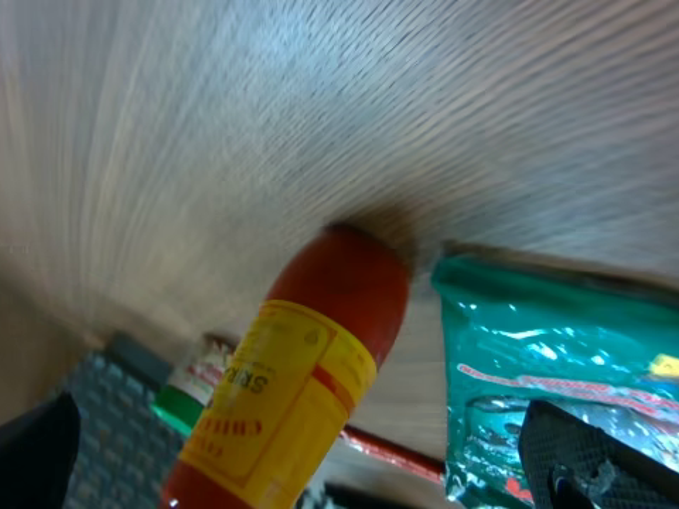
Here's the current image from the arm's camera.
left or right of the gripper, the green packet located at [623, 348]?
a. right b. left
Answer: a
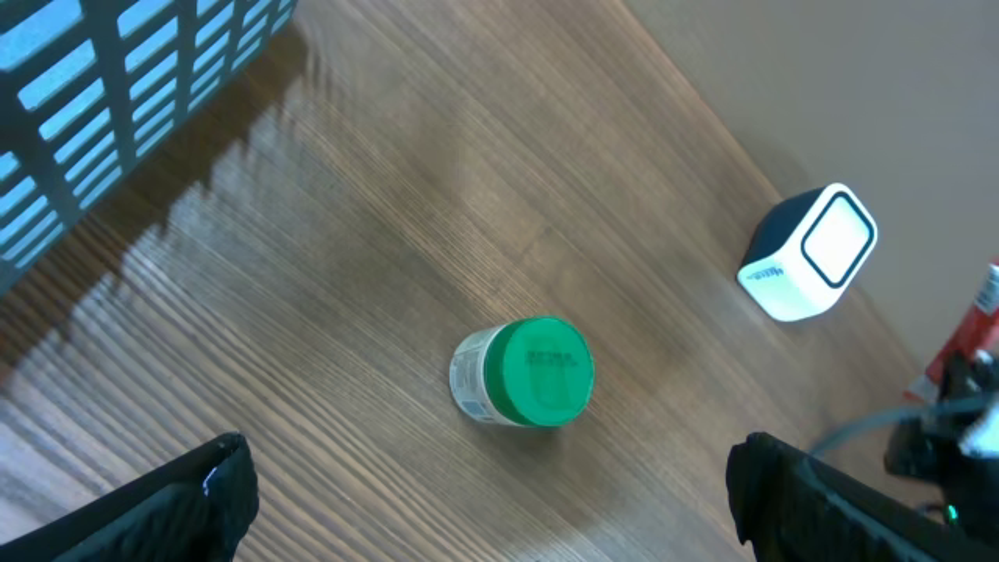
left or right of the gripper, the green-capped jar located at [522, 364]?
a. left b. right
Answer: b
